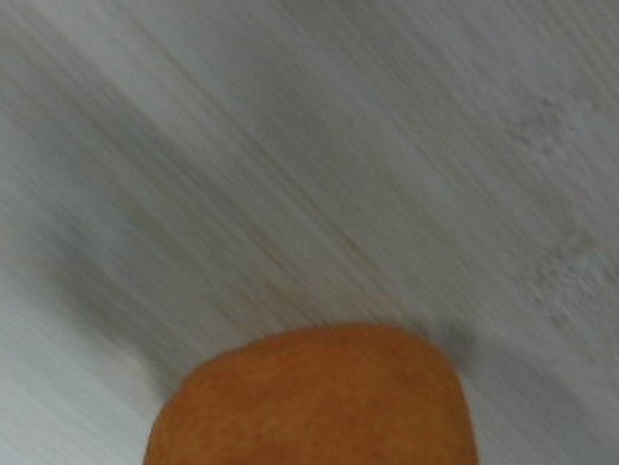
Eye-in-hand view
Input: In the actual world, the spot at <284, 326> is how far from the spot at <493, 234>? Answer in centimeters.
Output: 5.5 cm.
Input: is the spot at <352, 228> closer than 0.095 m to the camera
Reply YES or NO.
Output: NO.
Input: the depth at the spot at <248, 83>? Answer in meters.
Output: 0.152 m.
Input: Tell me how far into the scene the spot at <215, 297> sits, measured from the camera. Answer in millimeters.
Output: 170 mm.
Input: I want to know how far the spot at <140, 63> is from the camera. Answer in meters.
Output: 0.151 m.
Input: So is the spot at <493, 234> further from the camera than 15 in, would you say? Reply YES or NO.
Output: NO.
